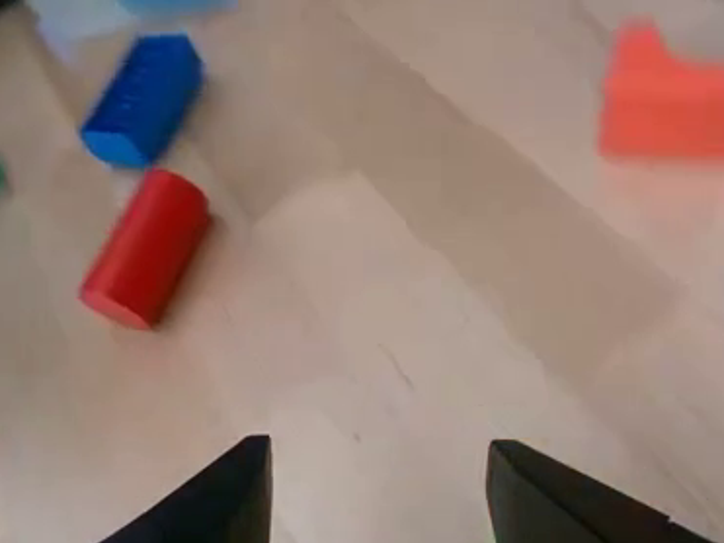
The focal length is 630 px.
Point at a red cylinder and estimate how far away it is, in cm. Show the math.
Pixel: (164, 223)
Opposite edges: (111, 319), (186, 182)
Apparent span = sqrt((186 - 111)^2 + (319 - 182)^2) = 156 px
Actual span: about 6.2 cm
Depth = focal length * actual span / apparent span = 630 * 6.2 / 156 = 25.0 cm
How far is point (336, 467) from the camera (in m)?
0.203
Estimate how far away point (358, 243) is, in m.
0.239
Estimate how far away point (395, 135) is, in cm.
25.7
